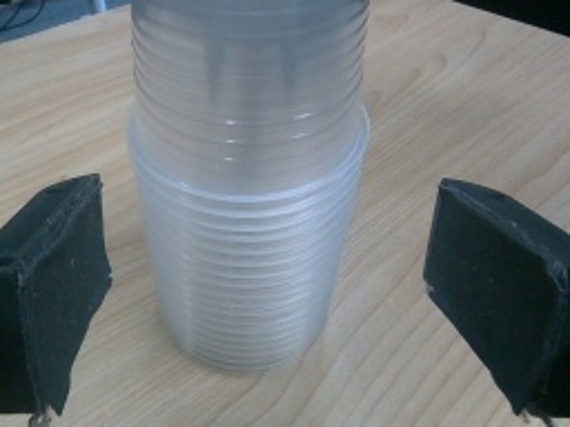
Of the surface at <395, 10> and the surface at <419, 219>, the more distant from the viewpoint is the surface at <395, 10>.
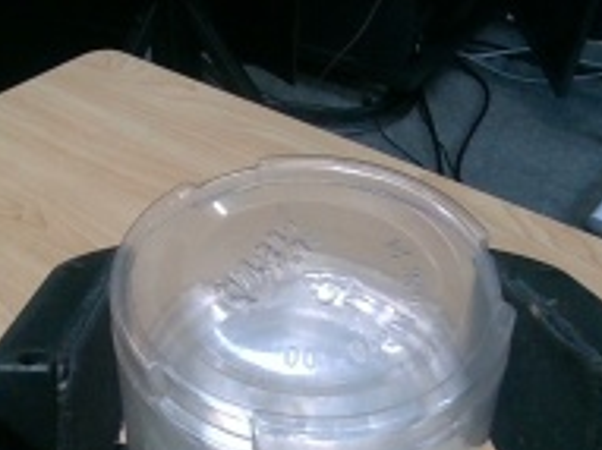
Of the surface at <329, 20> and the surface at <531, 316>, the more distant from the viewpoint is the surface at <329, 20>.
